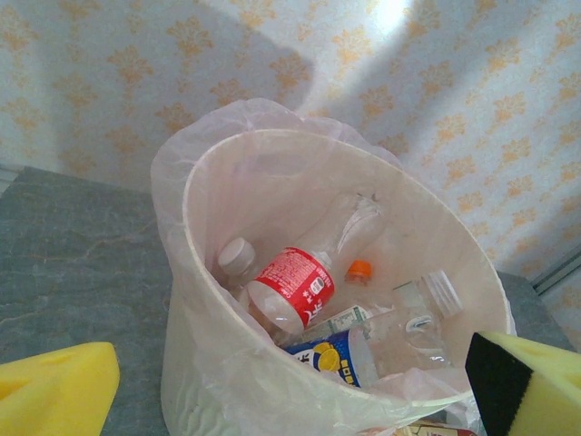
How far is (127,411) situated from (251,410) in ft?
0.91

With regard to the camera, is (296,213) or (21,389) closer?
(21,389)

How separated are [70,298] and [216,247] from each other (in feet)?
0.77

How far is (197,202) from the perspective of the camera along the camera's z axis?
0.821 ft

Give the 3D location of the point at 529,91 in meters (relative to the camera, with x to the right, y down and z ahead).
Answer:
(0.382, -0.200, 0.554)

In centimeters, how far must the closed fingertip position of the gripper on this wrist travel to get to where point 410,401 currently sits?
12.0

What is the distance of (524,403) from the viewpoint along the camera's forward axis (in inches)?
2.81

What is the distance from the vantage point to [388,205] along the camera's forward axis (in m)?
0.38

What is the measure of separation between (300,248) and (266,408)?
0.15 metres

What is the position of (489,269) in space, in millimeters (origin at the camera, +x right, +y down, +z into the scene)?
(171, 42, 297)

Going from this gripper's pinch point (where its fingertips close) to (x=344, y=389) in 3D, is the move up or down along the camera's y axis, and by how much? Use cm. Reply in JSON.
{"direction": "down", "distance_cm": 4.8}

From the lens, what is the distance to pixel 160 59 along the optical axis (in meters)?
0.49

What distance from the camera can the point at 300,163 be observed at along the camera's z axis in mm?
371

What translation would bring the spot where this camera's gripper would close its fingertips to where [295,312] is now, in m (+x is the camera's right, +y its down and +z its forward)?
(0.006, 0.039, 0.188)

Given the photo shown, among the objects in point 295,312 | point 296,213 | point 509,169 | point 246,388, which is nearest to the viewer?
point 246,388

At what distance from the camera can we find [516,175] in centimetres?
66.7

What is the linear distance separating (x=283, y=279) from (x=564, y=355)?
224 mm

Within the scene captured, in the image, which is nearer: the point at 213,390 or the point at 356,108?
the point at 213,390

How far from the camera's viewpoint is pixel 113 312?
46.6 cm

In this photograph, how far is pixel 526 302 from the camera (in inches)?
31.76

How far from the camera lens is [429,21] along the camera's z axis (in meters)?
0.48

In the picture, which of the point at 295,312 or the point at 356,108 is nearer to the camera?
the point at 295,312

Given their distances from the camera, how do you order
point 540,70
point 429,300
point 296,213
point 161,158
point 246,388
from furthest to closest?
point 540,70 > point 296,213 > point 429,300 > point 161,158 > point 246,388

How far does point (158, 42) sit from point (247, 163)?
0.27 metres

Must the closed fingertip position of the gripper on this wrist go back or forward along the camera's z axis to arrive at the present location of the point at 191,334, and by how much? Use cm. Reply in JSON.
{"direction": "forward", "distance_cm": 10.0}

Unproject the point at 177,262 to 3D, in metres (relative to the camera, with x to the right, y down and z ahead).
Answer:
(-0.061, 0.024, 0.200)
